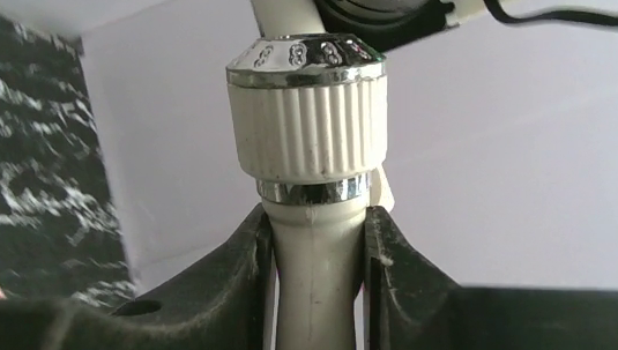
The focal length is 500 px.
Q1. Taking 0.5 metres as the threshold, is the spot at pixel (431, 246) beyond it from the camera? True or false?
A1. true

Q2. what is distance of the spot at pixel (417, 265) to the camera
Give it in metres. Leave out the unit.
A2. 0.093

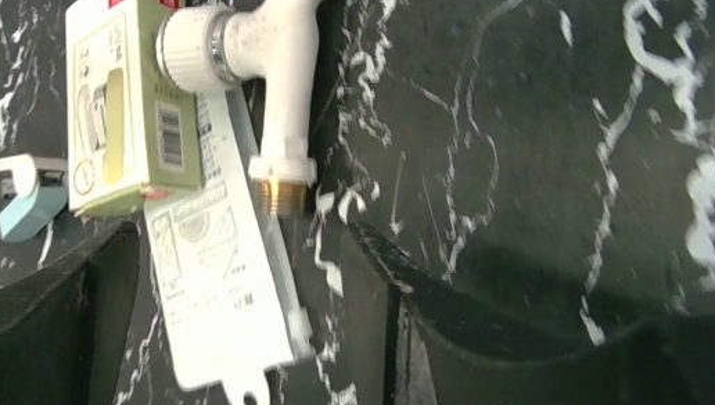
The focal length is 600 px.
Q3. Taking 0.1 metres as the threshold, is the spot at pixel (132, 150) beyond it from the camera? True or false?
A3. true

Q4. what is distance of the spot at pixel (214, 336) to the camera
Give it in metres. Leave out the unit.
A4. 0.270

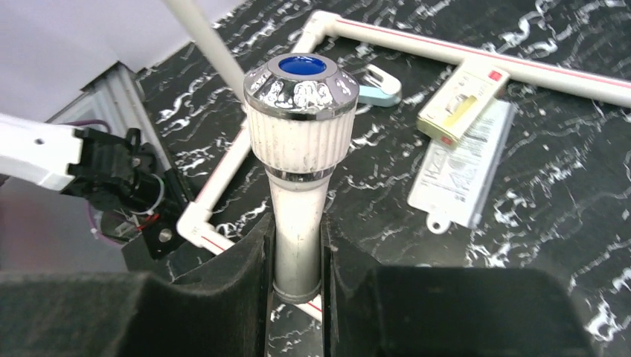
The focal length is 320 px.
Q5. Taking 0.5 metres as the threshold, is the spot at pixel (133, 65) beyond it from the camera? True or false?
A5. true

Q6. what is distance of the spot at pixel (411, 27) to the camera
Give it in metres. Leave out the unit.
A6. 0.491

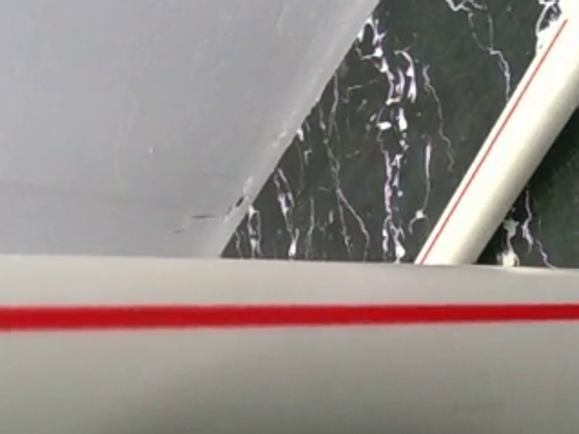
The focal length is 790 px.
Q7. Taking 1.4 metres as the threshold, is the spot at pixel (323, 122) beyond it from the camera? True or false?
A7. false

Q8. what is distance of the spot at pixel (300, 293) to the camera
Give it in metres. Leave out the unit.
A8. 0.085

